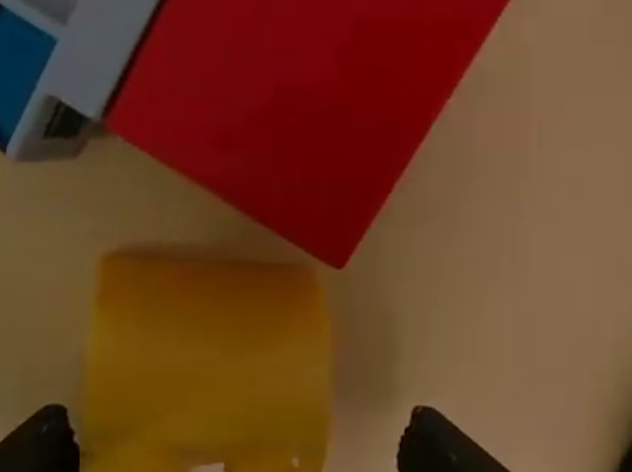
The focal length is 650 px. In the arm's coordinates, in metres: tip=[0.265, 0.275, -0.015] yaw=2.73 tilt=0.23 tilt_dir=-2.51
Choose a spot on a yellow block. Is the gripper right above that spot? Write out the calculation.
Yellow block: pixel (211, 353)
Going straight down, the gripper lands at: (236, 442)
Gap right in the picture ≈ -0.004 m
Gap up in the picture ≈ 0.018 m
Picture right, in the arm's axes = (cos(yaw), sin(yaw)) = (cos(2.73), sin(2.73)) = (-0.916, 0.400)
Picture up, in the arm's axes = (-sin(yaw), cos(yaw)) = (-0.400, -0.916)
Move = gap right * picture right + gap up * picture up = -0.004 * (-0.916, 0.400) + 0.018 * (-0.400, -0.916) = (-0.004, -0.018) m
Target = tip + move = (0.265, 0.275) + (-0.004, -0.018) = (0.261, 0.257) m
Distance to move = sqrt((-0.004)^2 + (-0.018)^2) = 0.018 m
Lined up (within 0.02 m)? 0.018 < 0.02, so yes
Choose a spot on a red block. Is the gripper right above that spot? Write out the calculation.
Red block: pixel (319, 37)
Going straight down, the gripper lands at: (236, 442)
Gap right in the picture ≈ 0.007 m
Gap up in the picture ≈ 0.057 m
Picture right, in the arm's axes = (cos(yaw), sin(yaw)) = (cos(2.73), sin(2.73)) = (-0.916, 0.400)
Picture up, in the arm's axes = (-sin(yaw), cos(yaw)) = (-0.400, -0.916)
Move = gap right * picture right + gap up * picture up = 0.007 * (-0.916, 0.400) + 0.057 * (-0.400, -0.916) = (-0.029, -0.049) m
Target = tip + move = (0.265, 0.275) + (-0.029, -0.049) = (0.236, 0.226) m
Distance to move = sqrt((-0.029)^2 + (-0.049)^2) = 0.057 m
Lined up (within 0.02 m)? 0.057 >= 0.02, so no
